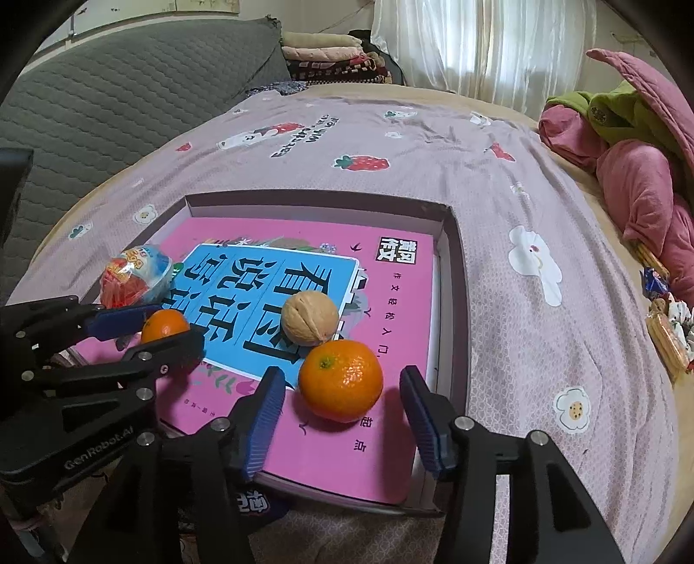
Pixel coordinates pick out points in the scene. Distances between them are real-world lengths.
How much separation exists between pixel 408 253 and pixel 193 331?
6.56 inches

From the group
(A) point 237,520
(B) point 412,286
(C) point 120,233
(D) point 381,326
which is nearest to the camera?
(A) point 237,520

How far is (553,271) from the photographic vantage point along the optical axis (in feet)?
0.642

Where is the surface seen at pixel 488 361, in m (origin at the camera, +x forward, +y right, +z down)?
(0.144, 0.088, 0.035)

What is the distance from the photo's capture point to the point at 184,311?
7.01 inches

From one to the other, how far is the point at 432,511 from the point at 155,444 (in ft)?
0.316

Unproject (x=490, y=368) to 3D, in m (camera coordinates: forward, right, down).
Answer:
(0.141, 0.088, 0.039)

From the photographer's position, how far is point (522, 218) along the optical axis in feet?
0.812

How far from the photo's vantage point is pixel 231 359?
0.151 meters

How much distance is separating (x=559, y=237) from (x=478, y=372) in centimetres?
22.4

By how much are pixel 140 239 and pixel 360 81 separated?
5.825 feet

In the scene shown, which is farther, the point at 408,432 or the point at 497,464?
the point at 408,432

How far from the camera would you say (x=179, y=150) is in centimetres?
46.9

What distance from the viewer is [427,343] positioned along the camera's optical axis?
152mm

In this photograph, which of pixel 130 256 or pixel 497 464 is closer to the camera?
pixel 497 464

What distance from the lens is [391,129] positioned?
437 mm

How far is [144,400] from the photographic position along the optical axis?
7.2 cm

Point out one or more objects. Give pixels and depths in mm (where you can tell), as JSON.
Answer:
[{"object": "walnut", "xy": [310, 319], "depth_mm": 138}, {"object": "grey quilted cushion", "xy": [108, 100]}]
